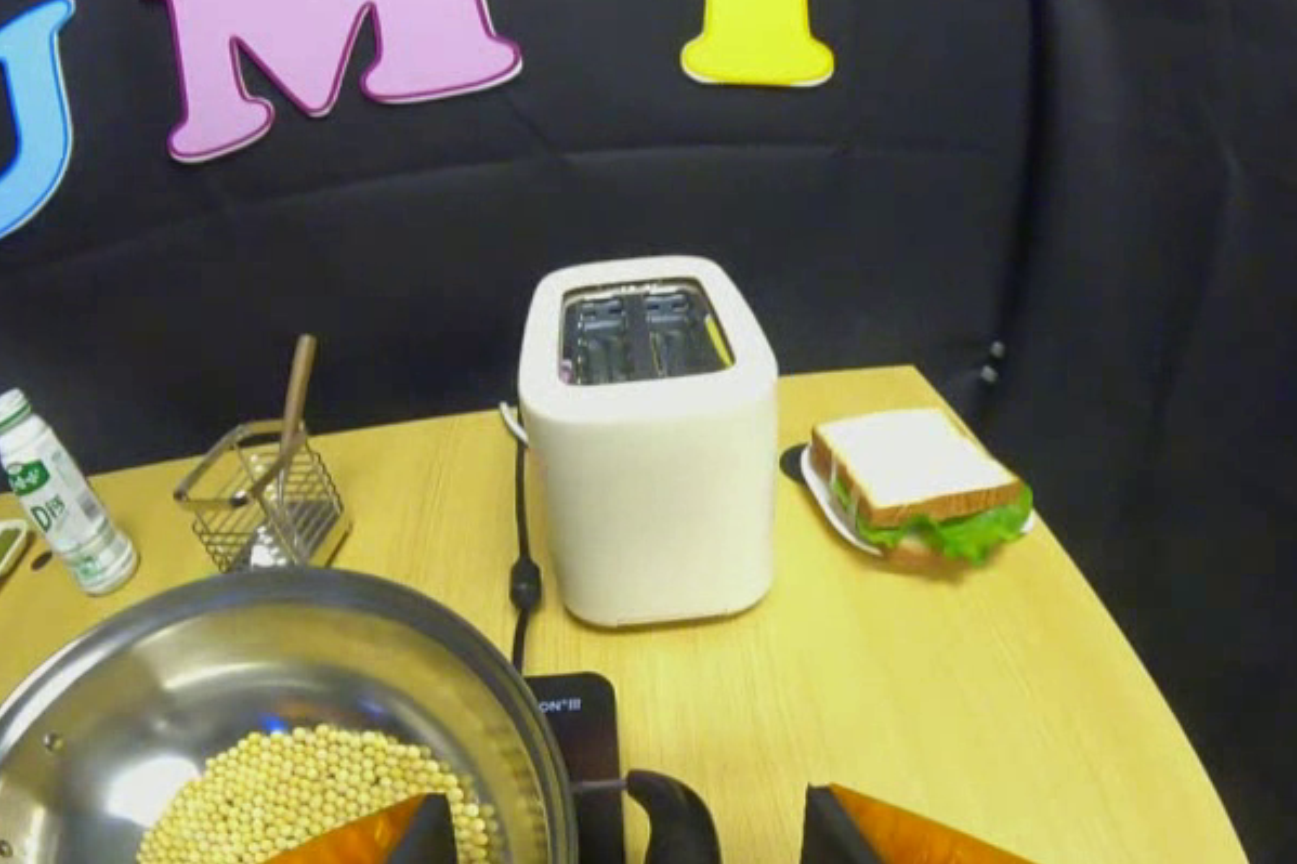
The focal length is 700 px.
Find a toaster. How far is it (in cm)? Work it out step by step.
Location: (642, 527)
Endpoints: (532, 451), (775, 427)
Span in the image = sqrt((775 - 532)**2 + (451 - 427)**2) = 244 px
Real span ~ 11.6 cm
Depth = focal length * real span / span in the image = 700 * 11.6 / 244 = 33.3 cm
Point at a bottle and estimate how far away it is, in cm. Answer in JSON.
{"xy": [63, 505], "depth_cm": 43.4}
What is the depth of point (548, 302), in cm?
42.6
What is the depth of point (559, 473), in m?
0.33
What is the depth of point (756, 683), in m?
0.36
